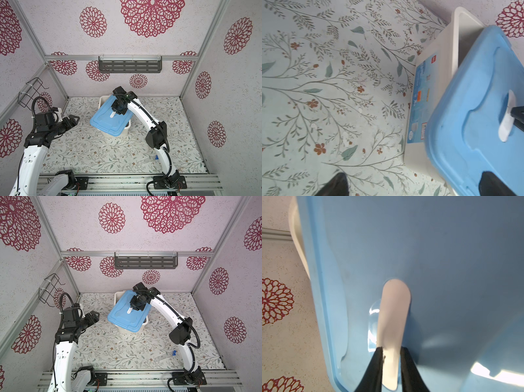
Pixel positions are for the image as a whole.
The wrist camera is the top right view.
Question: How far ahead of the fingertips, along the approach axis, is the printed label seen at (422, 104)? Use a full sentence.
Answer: The fingertips would come level with the printed label seen at (422, 104) after a forward move of 9.4 inches.

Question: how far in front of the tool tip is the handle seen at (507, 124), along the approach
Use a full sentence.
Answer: Only counting the approach direction, the handle seen at (507, 124) is forward of the fingertip plane by 6.8 inches.

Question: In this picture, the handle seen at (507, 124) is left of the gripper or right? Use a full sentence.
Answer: From the hand's current position, the handle seen at (507, 124) is to the right.

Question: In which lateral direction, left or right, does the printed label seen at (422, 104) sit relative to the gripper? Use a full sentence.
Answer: To reach the printed label seen at (422, 104), the hand has to go right.

